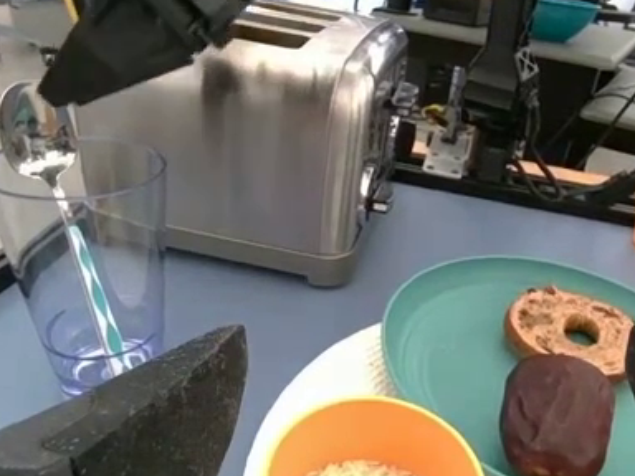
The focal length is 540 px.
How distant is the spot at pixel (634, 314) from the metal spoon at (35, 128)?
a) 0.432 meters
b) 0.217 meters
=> a
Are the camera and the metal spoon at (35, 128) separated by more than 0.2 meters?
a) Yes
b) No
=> a
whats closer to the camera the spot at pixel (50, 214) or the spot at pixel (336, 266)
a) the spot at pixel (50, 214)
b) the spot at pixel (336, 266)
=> a
